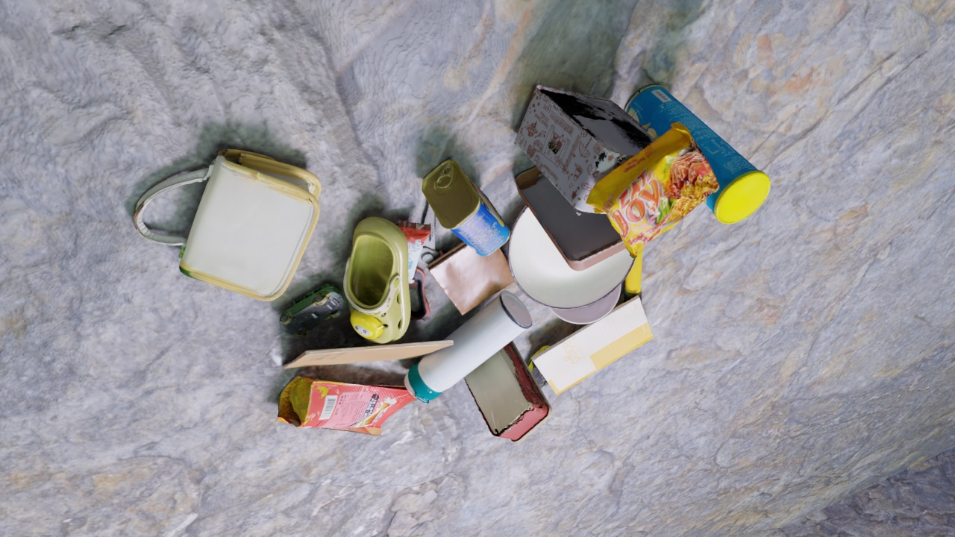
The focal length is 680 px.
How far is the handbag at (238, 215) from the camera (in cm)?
75.9
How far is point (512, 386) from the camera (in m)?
1.029
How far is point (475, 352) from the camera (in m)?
1.006
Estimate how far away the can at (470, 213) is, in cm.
84.7
